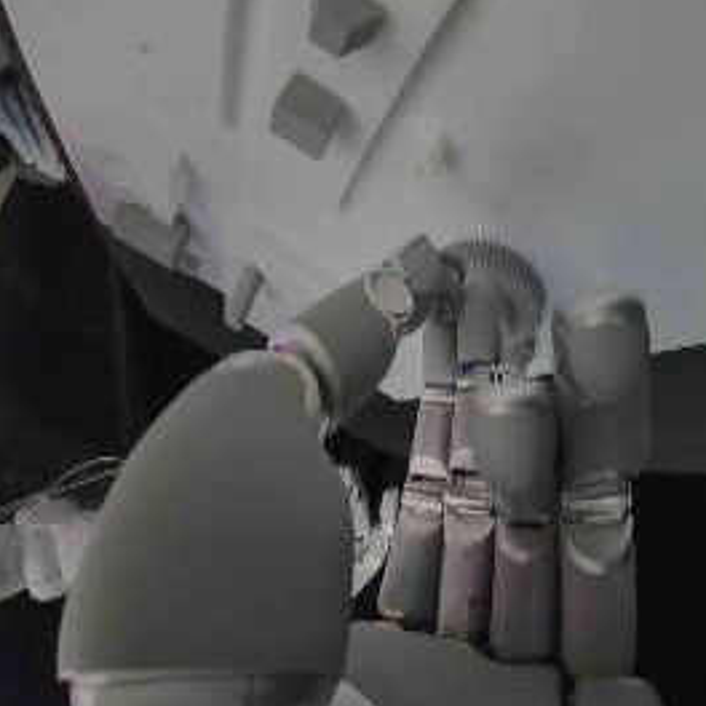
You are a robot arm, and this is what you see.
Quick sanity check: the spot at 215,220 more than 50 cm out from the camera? no
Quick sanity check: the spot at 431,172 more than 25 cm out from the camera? no
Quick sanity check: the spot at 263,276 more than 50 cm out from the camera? no
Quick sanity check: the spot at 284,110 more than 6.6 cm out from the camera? yes
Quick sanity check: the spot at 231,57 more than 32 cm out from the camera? no
